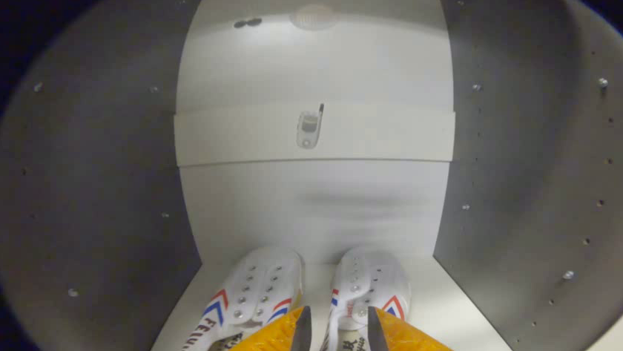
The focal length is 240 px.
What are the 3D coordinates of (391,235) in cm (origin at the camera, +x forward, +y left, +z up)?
(29.9, -10.5, -9.0)

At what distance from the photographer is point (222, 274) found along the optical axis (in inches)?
11.18

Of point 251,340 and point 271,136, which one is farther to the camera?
point 271,136

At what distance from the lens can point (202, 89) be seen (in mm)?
262

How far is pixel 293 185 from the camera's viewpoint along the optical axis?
28.5cm

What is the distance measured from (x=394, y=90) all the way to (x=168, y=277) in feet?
1.171

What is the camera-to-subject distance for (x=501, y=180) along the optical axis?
0.567 feet

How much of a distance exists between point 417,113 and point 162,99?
30.1 centimetres

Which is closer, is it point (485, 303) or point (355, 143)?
point (485, 303)

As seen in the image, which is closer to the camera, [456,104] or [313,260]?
[456,104]

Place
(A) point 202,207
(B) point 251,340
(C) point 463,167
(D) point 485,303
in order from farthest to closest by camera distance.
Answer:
(A) point 202,207 → (C) point 463,167 → (D) point 485,303 → (B) point 251,340

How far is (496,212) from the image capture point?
6.97 inches

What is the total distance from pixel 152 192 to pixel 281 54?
0.225 meters

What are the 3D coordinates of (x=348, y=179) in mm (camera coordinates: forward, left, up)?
(283, -43, -5)

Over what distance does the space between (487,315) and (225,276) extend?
318mm

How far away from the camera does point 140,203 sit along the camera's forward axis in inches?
7.77

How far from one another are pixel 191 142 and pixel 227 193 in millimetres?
87

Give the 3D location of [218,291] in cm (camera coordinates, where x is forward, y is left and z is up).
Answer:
(20.3, 9.8, -12.5)

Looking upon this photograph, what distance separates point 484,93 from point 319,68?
18.4cm

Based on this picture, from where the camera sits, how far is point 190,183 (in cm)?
28.2

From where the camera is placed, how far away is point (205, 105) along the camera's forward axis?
265mm

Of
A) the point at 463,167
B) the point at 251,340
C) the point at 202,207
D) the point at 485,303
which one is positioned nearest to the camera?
the point at 251,340

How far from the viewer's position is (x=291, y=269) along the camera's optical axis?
9.75 inches
